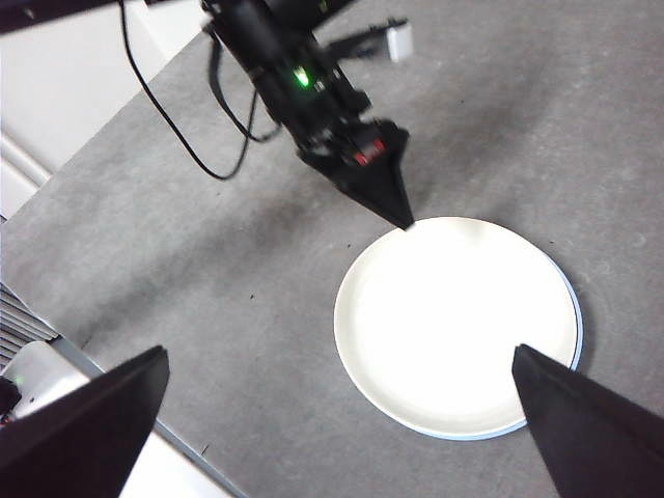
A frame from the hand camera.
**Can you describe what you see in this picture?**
A round white plate lies on a grey surface, with a black robotic arm and a cable above it and dark gripper fingers at the lower edges.

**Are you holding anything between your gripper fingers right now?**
No, I don't appear to be holding anything between my fingers.

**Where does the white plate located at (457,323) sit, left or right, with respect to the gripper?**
right

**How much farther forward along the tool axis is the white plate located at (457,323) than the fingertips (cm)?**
26.7

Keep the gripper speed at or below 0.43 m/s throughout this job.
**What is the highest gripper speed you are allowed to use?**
0.43 m/s

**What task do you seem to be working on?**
Apparently handling a white plate

